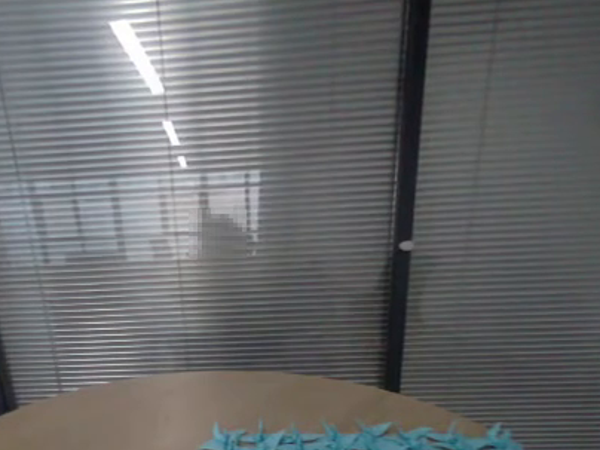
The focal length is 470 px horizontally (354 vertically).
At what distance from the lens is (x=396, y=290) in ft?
4.348

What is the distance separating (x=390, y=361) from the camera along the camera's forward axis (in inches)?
52.01

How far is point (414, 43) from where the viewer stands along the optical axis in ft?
4.158

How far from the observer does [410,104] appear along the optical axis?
128.6cm

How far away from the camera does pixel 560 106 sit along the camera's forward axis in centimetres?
142.4
